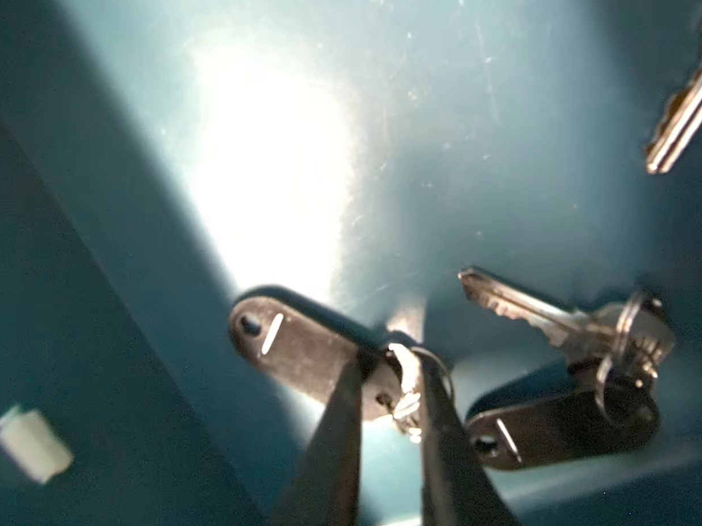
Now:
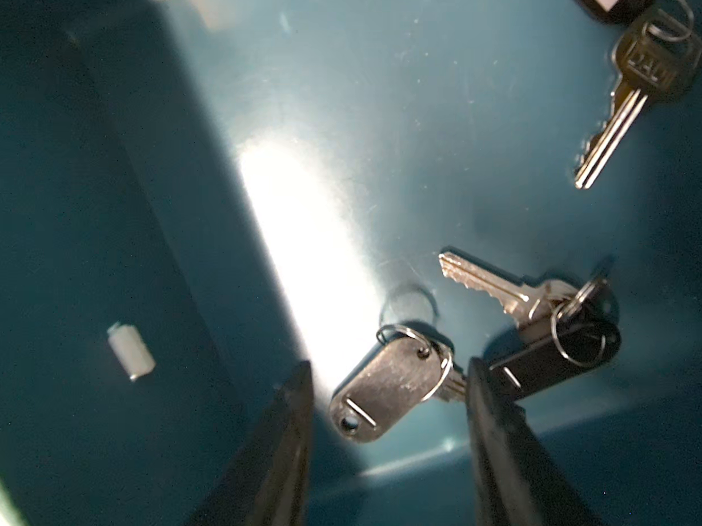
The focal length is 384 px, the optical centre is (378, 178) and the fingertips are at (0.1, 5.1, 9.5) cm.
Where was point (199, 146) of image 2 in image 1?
[124, 155]
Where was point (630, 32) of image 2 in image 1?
out of view
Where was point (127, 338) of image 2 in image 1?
[23, 430]
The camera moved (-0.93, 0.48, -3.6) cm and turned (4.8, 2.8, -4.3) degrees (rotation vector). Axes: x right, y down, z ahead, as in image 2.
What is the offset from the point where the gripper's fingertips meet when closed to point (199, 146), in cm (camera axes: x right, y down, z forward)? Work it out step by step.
Same point in image 1: (124, 155)
Lens distortion: small
Corrected for the turn = (124, 155) rotated by (-4.8, -2.8, 4.3) degrees = (98, 167)
Shift in x = 98 - 199 = -101 px
Pixels from centre = 98 - 378 = -280 px
Depth = (focal length · move right - pixels from centre · move ahead) / shift = (384 · (-0.93) - (-280) · (-3.6)) / (-101) = (-357.12 - 1008) / (-101) = -1365.12 / (-101) = 13.5 cm
Right of the camera = (x - centre x) · depth / focal length = (199 - 378) · 13.5 / 384 = -6.3 cm
Down from the camera = (y - centre y) · depth / focal length = (146 - 178) · 13.5 / 384 = -1.1 cm
Offset = (right, down, depth) - fingertips = (-6.3, -1.1, 13.5) - (0.1, 5.1, 9.5) = (-6.4, -6.2, 4.0) cm
Would closing now pinch that exact spot? no
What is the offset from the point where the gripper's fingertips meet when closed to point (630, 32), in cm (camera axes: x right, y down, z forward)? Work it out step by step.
Same point in image 1: out of view, so can't triangulate
Depth by eye ≈ 11.1 cm
Right of the camera ≈ 7.3 cm
Down from the camera ≈ -3.9 cm
Offset = (right, down, depth) - fingertips = (7.3, -3.9, 11.1) - (0.1, 5.1, 9.5) = (7.2, -9.0, 1.6) cm
Would closing now pinch that exact spot? no
